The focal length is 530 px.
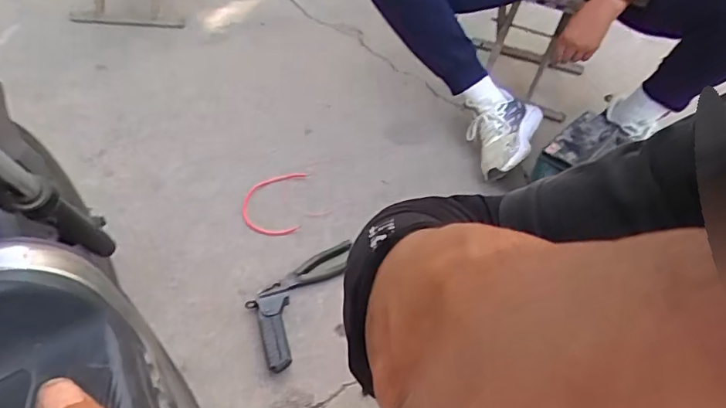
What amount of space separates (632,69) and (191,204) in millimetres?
1158

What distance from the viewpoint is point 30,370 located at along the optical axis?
1.384 feet

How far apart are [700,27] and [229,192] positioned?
3.107 ft

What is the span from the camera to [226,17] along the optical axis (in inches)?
58.93

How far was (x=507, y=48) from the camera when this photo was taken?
1382 mm

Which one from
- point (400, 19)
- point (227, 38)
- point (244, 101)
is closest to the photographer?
point (400, 19)

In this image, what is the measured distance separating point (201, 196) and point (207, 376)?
1.302 ft

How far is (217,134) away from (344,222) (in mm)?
391

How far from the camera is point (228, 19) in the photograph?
150.7cm

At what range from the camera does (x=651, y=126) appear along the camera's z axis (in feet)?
3.606

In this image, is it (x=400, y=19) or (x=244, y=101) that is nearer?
(x=400, y=19)

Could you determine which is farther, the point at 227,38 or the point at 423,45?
the point at 227,38

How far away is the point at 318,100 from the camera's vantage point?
127.4 cm

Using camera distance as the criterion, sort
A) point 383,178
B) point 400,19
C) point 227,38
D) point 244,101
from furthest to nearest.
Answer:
point 227,38 → point 244,101 → point 383,178 → point 400,19

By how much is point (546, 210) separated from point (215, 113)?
3.542 feet

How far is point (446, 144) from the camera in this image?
1.179 meters

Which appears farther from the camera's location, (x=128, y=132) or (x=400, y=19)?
(x=128, y=132)

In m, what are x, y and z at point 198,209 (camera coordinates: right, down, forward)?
(-0.328, 0.012, 1.051)

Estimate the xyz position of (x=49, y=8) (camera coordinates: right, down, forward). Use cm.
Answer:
(-79.7, -49.7, 133.6)

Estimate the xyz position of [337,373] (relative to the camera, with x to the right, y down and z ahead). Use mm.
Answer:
(-40, 263, 816)

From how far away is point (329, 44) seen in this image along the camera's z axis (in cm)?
138.9

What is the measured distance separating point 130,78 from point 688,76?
1.189 meters

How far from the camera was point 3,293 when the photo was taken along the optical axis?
1.313 feet
